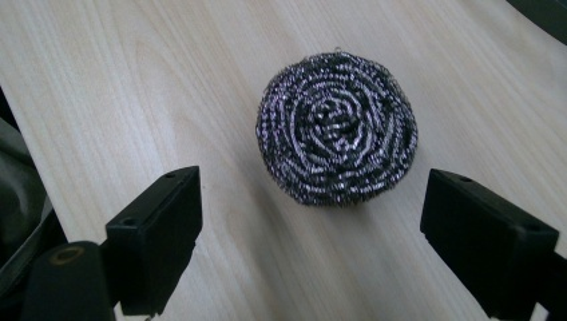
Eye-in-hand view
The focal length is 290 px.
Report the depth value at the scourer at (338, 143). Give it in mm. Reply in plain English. The distance between the lens and the scourer at (338, 143) is 96 mm.
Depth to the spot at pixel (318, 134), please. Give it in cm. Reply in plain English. The camera is separated from the spot at pixel (318, 134) by 9.6 cm.
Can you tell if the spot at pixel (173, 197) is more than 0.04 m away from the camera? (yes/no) yes
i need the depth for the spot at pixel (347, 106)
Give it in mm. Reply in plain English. From where the picture was taken, the spot at pixel (347, 106) is about 98 mm away.
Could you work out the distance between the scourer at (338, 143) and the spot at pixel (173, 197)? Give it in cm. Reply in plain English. The segment joining the scourer at (338, 143) and the spot at pixel (173, 197) has a length of 5.3 cm.
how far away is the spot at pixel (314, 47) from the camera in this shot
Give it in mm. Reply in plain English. From where the picture was taken, the spot at pixel (314, 47) is about 142 mm away.
